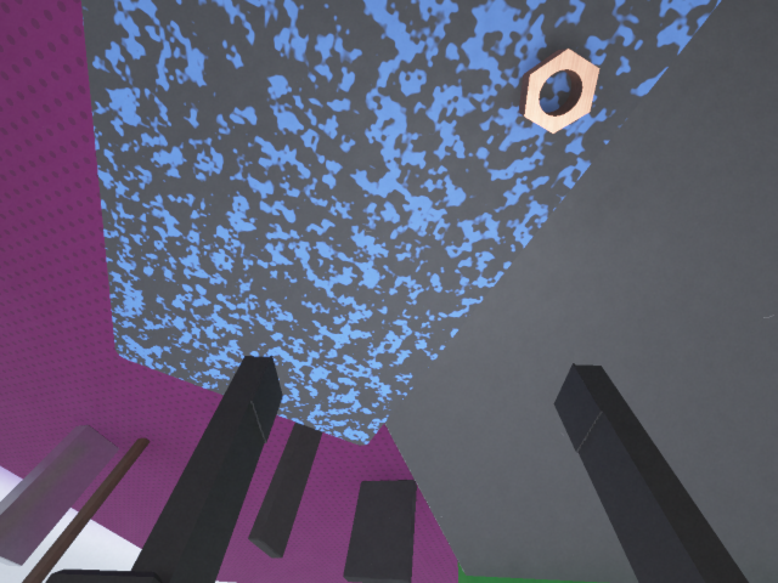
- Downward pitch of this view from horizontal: 55 degrees
